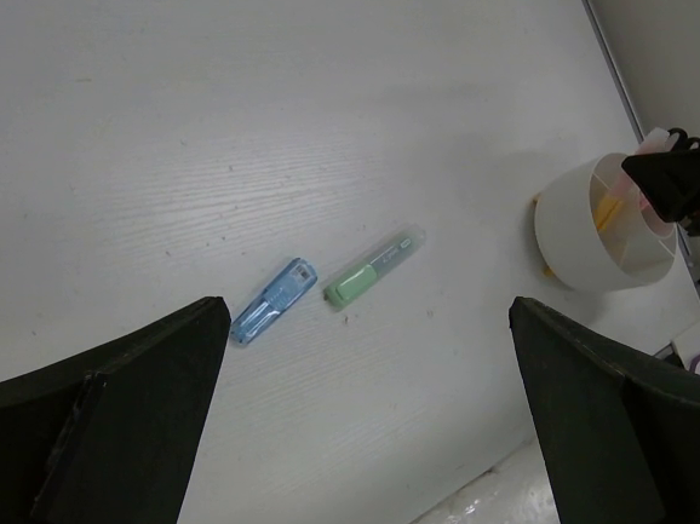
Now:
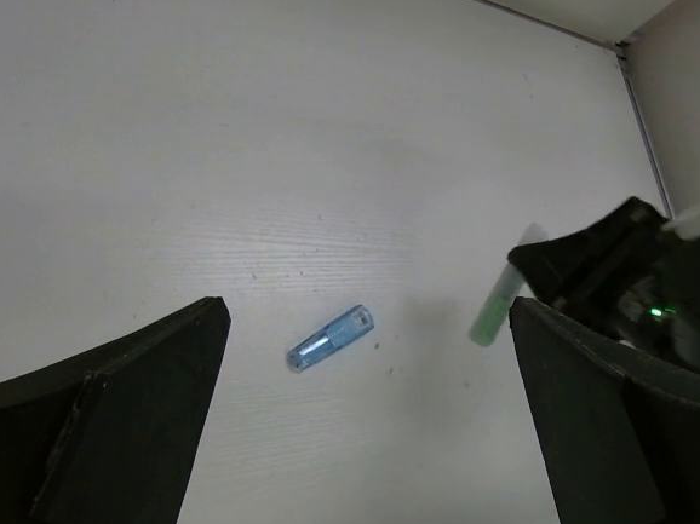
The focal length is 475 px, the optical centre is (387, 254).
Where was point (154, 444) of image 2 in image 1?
on the gripper
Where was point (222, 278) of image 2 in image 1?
[130, 265]
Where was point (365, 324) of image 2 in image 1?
[307, 279]
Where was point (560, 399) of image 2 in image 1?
on the gripper
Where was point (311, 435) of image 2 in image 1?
[273, 406]
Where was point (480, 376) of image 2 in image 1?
[442, 302]
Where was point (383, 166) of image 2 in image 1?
[294, 92]
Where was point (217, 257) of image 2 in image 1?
[118, 242]
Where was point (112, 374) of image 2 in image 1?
on the gripper
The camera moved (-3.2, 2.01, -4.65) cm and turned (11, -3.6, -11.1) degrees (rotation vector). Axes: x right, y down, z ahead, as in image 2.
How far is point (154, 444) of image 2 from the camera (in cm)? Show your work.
Match in image 1: it moves with the camera, so can't triangulate
Depth by eye: about 10.4 cm
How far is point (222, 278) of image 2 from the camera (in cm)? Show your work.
Match in image 1: (130, 265)
Lens distortion: small
Corrected for the turn = (130, 265) rotated by (-11, 3.6, 11.1) degrees = (158, 309)
Shift in x = 158 - 222 = -64 px
Pixels from centre = 158 - 387 = -229 px
Depth = (focal length * move right - pixels from centre * move ahead) / shift = (475 * (-3.2) - (-229) * (-4.65)) / (-64) = (-1520 - 1064.85) / (-64) = -2584.85 / (-64) = 40.4 cm
